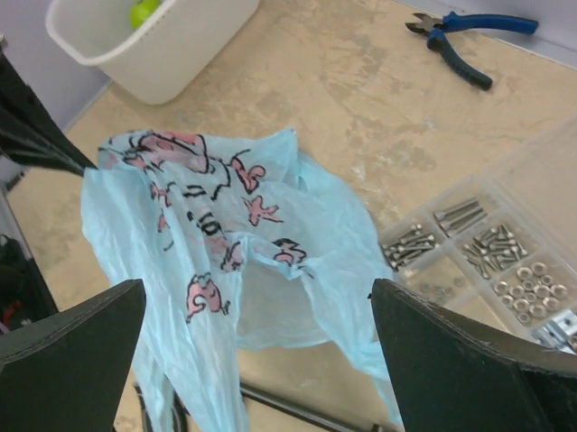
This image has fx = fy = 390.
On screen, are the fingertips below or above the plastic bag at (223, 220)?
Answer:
In the image, the fingertips are below the plastic bag at (223, 220).
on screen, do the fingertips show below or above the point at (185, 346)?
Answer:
The fingertips appear above the point at (185, 346) in the image.
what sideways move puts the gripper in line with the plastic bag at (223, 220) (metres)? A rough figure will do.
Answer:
Something like 0.03 m left.
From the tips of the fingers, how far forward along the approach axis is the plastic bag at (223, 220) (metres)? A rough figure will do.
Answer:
That'd be 0.19 m.
